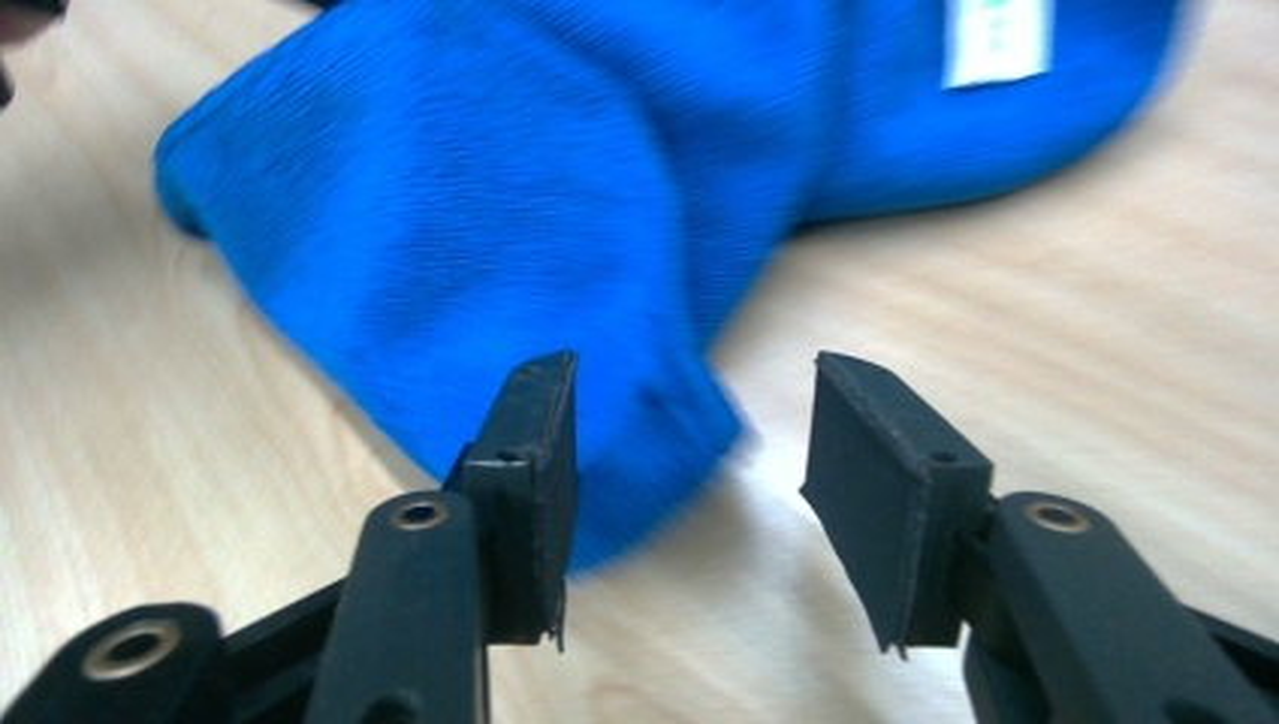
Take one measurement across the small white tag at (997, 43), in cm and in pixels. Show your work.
Actual size ≈ 2.7 cm
Edge pixels: (945, 43), (1051, 43)
Size in the image = 1051 − 945 = 106 px
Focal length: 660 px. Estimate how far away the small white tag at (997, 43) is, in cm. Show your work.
Depth = focal length × actual size ÷ size in the image = 660 × 2.7 ÷ 106 = 16.8 cm
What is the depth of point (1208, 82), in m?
0.175
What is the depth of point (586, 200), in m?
0.153
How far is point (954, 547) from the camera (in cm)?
7.1
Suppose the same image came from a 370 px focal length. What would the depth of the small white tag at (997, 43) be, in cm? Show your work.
Depth = focal length × actual size ÷ size in the image = 370 × 2.7 ÷ 106 = 9.4 cm
